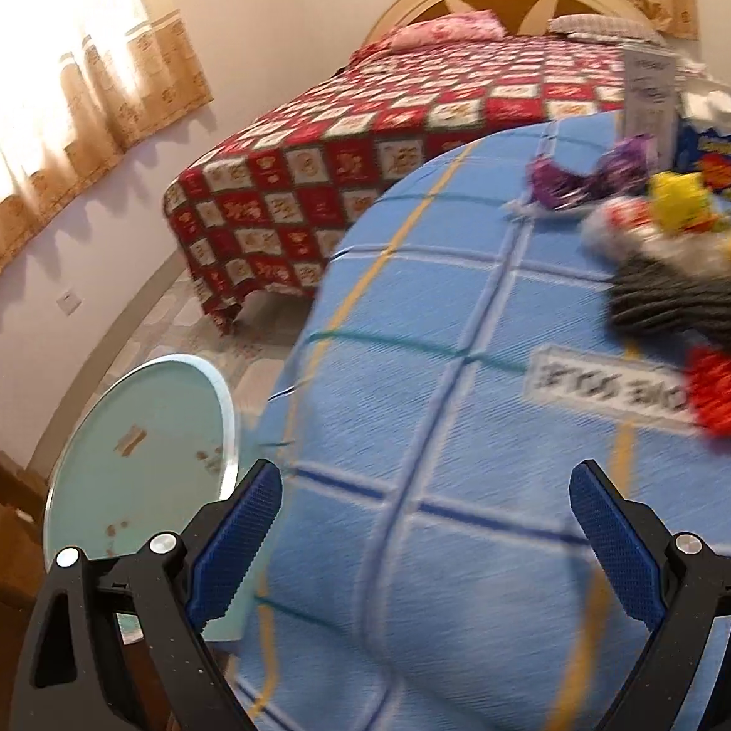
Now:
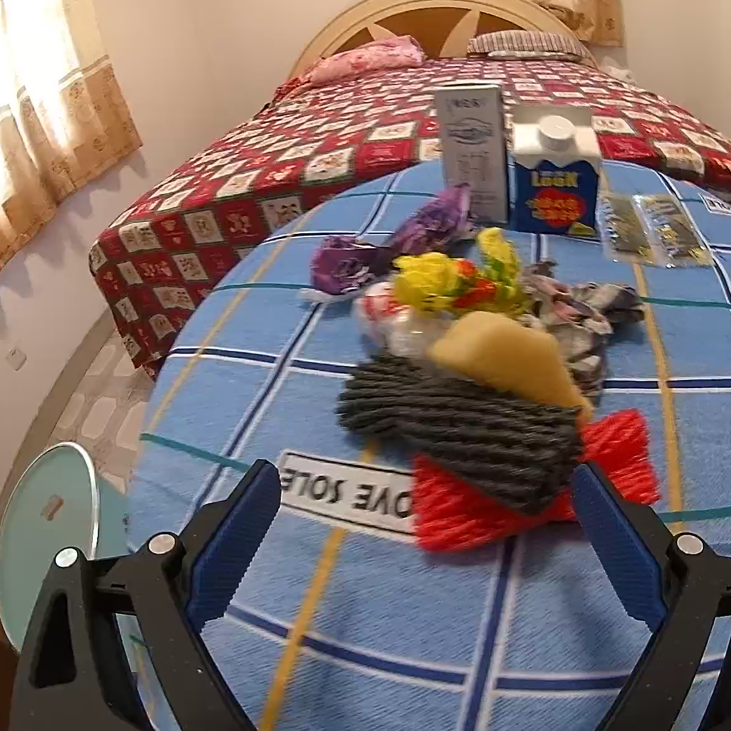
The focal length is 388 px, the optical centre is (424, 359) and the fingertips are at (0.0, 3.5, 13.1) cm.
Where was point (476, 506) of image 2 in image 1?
out of view
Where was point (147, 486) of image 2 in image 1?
[349, 387]
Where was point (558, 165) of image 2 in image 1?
[721, 134]
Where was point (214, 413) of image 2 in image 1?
[431, 308]
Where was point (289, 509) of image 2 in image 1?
[566, 405]
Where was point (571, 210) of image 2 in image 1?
[727, 176]
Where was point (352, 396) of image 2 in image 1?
[623, 291]
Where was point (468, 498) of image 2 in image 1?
out of view
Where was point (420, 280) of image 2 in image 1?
[685, 194]
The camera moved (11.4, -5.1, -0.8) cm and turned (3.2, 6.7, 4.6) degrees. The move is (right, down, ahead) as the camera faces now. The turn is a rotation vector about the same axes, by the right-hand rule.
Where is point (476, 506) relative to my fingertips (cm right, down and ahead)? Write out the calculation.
Same point in image 1: out of view, so can't triangulate
Depth ≈ 14.9 cm
Right of the camera ≈ 2.1 cm
Down from the camera ≈ 6.0 cm
Offset = (right, down, depth) - fingertips = (2.1, 6.0, 14.9) - (0.0, 3.5, 13.1) = (2.1, 2.5, 1.8) cm
Between the fingers? no
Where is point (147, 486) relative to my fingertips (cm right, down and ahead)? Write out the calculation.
Same point in image 1: (349, 387)
Lens distortion: too large to triangulate
Depth ≈ 18.6 cm
Right of the camera ≈ -17.3 cm
Down from the camera ≈ 7.9 cm
Offset = (right, down, depth) - fingertips = (-17.3, 7.9, 18.6) - (0.0, 3.5, 13.1) = (-17.3, 4.4, 5.5) cm
Between the fingers? no
